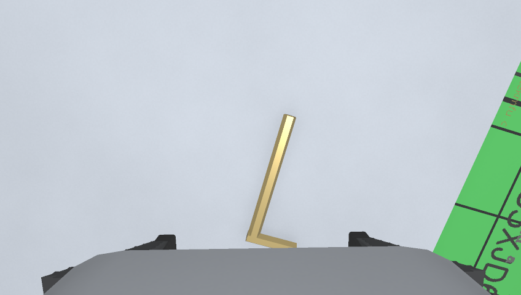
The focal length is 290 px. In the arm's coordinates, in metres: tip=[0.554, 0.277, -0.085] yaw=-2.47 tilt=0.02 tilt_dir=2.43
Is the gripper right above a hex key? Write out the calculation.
Hex key: pixel (269, 189)
Where the gripper would land: (262, 230)
Gap right in the picture ~ 0.004 m
Gap up in the picture ~ 0.021 m
Picture right, in the arm's axes = (cos(yaw), sin(yaw)) = (cos(-2.47), sin(-2.47)) = (-0.783, -0.622)
Picture up, in the arm's axes = (-sin(yaw), cos(yaw)) = (0.622, -0.783)
Move = gap right * picture right + gap up * picture up = 0.004 * (-0.783, -0.622) + 0.021 * (0.622, -0.783) = (0.010, -0.019) m
Goal = tip + move = (0.554, 0.277) + (0.010, -0.019) = (0.564, 0.258) m
Distance to move = sqrt(0.010**2 + (-0.019)**2) = 0.021 m
Lined up (within 0.02 m)? 0.021 >= 0.02, so no
